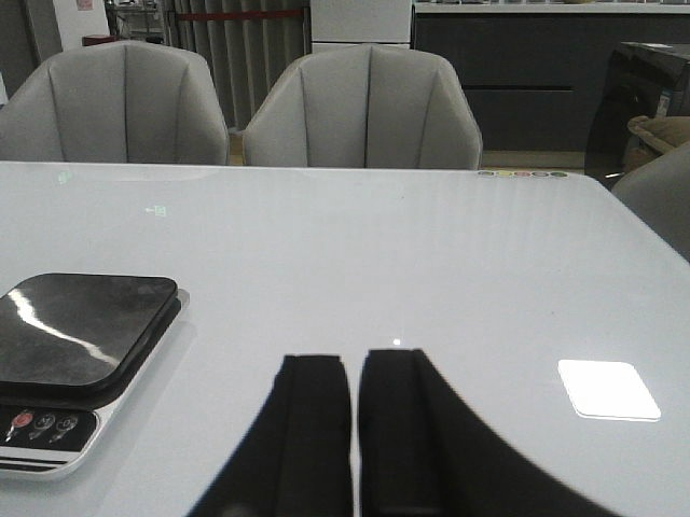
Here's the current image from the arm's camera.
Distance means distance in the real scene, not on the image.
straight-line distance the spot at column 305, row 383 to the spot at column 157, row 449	27.6 centimeters
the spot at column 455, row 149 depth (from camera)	104.9 centimeters
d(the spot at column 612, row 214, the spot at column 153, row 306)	59.4 centimeters
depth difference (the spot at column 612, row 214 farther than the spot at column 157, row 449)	37.1 centimeters
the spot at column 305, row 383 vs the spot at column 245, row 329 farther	The spot at column 245, row 329
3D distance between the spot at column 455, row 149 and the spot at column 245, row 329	71.1 centimeters
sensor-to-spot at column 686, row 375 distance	41.3 centimeters
